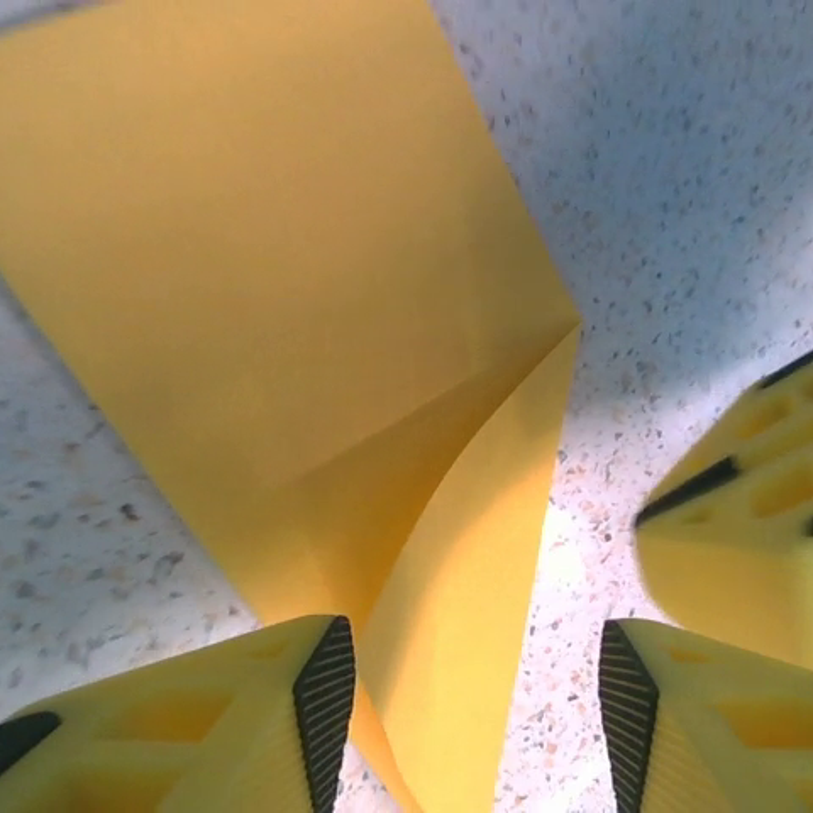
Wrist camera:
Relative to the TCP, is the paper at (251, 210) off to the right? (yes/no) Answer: no
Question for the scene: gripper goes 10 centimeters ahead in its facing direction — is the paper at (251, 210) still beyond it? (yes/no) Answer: no
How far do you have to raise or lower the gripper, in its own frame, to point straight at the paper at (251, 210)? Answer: 4.9 centimeters up
